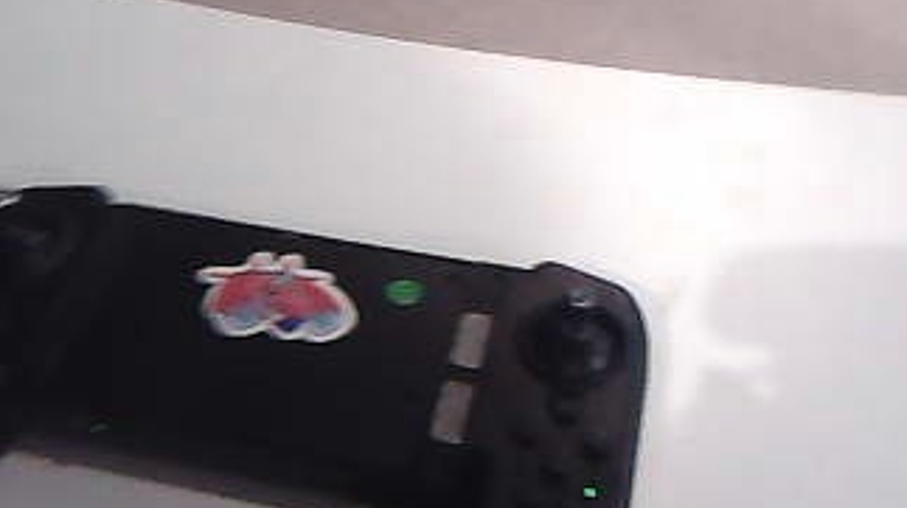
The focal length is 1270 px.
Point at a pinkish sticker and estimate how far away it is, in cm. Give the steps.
Pixel: (265, 296)
Edges: (203, 297), (349, 297)
Size in the image = 349 - 203 = 146 px
Physical size ~ 4.5 cm
Depth = focal length * physical size / size in the image = 1270 * 4.5 / 146 = 39.1 cm
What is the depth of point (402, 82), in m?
0.511
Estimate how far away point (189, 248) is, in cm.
40.7
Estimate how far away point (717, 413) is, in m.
0.388
